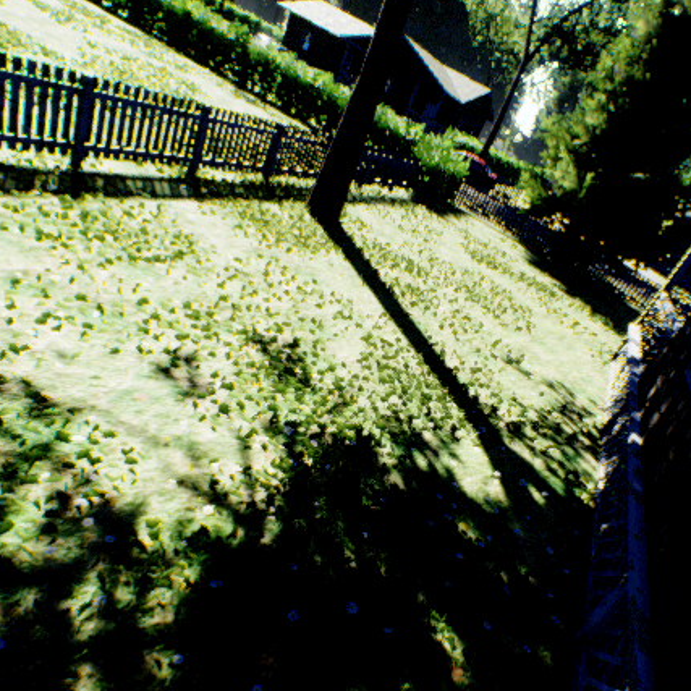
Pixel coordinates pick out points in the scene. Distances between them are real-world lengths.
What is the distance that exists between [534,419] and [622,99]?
1572 centimetres

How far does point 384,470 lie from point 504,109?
133 ft

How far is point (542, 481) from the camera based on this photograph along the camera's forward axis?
6323 mm

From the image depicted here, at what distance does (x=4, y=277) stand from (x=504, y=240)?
18.8m

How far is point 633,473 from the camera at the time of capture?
5.03m

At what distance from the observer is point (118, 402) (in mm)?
4838

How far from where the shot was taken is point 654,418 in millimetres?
5912

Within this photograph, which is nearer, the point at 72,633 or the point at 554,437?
the point at 72,633

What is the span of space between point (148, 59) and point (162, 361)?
804 inches

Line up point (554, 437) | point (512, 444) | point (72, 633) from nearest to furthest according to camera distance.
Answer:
1. point (72, 633)
2. point (512, 444)
3. point (554, 437)

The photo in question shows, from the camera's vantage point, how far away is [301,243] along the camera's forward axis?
1057 cm

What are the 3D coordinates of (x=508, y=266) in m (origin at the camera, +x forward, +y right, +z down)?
(17.21, 5.55, -2.59)

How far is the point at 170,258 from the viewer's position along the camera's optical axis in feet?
25.5

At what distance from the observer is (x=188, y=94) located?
19157 millimetres

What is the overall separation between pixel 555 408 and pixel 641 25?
16908 mm

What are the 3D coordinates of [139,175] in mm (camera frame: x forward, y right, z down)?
(10273, -3578, -2949)

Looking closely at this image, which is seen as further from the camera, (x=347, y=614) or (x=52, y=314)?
(x=52, y=314)

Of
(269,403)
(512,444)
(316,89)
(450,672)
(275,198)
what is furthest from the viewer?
(316,89)

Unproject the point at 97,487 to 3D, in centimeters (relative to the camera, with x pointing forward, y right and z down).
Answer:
(395, -178, 107)

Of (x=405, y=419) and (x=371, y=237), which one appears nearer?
(x=405, y=419)

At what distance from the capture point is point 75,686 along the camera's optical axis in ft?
9.07

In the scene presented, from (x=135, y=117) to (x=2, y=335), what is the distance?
5989mm

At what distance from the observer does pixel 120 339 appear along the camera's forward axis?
18.3ft
